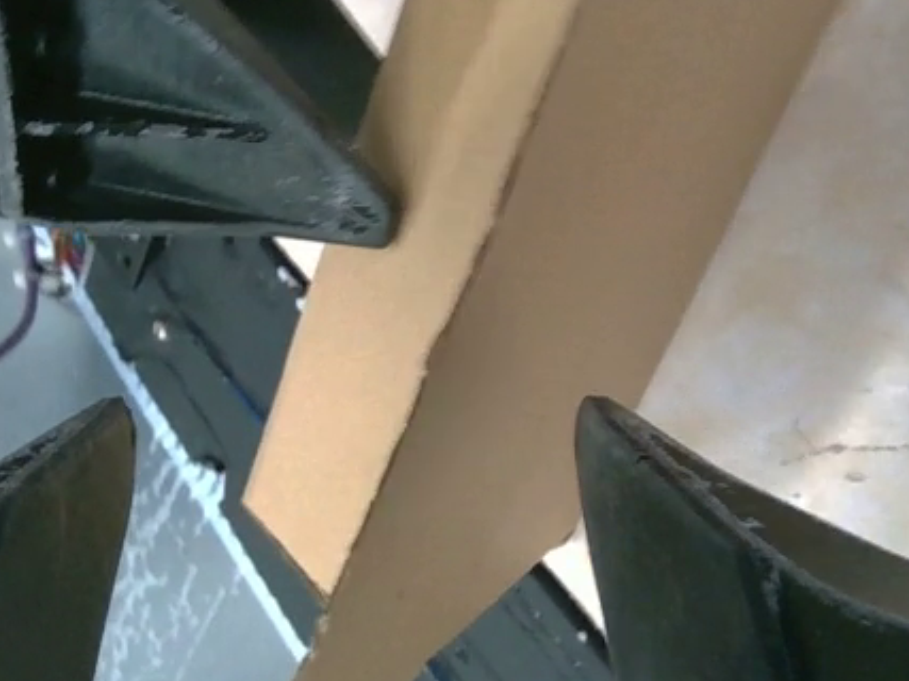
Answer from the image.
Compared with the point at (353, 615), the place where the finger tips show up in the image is higher.
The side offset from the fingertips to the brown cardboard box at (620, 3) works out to 4.8 centimetres right.
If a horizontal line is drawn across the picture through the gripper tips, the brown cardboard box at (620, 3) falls above it.
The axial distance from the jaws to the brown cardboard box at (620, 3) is 6.5 centimetres.
